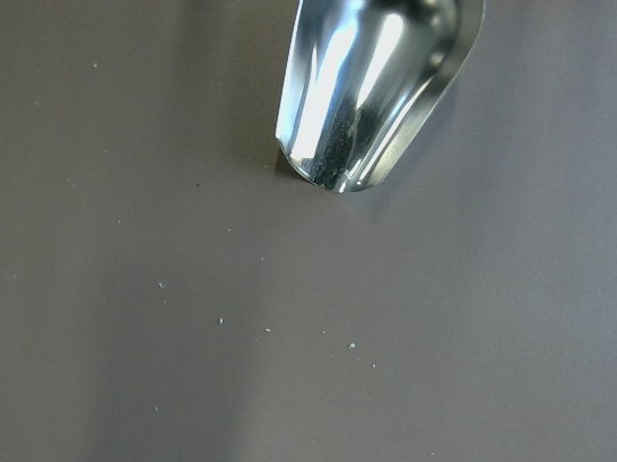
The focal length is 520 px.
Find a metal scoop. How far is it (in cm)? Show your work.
Location: (373, 64)
Endpoints: (285, 75), (439, 101)
Size in the image = √((439 - 285)² + (101 - 75)²) = 156 px
Real size ≈ 8.6 cm
Depth = focal length · real size / size in the image = 520 · 8.6 / 156 = 28.7 cm
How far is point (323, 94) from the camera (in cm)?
29.7
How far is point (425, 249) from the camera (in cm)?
31.7
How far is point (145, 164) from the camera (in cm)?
31.9
